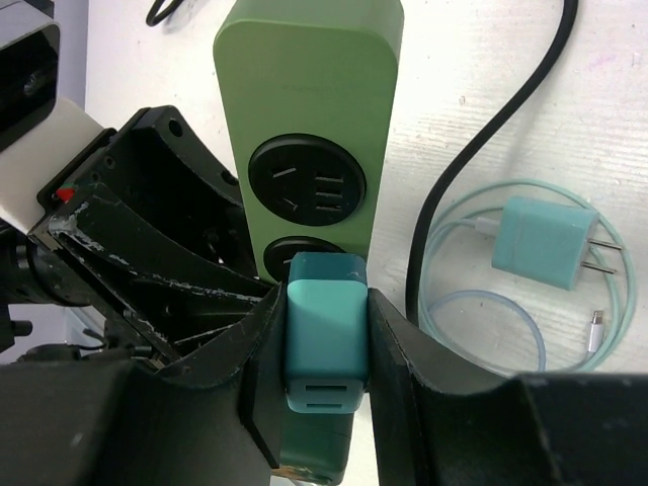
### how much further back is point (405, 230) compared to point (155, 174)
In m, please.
0.109

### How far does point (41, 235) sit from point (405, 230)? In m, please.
0.216

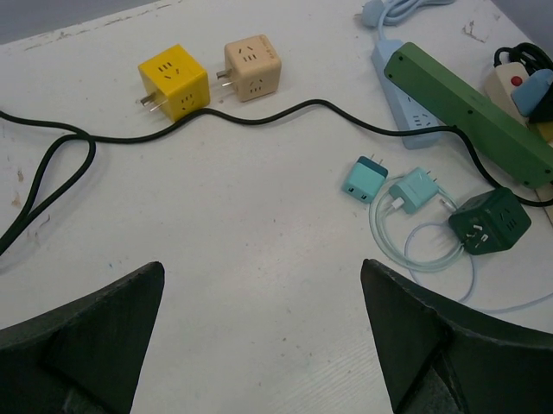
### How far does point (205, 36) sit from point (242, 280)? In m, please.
0.360

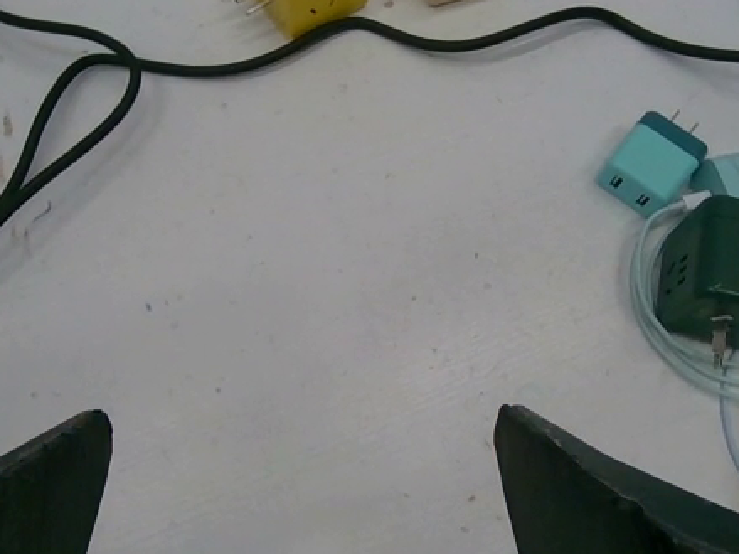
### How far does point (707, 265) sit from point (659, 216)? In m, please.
0.063

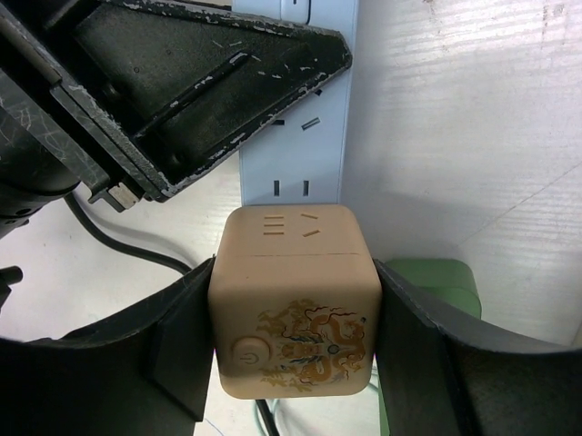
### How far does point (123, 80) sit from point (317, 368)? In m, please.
0.116

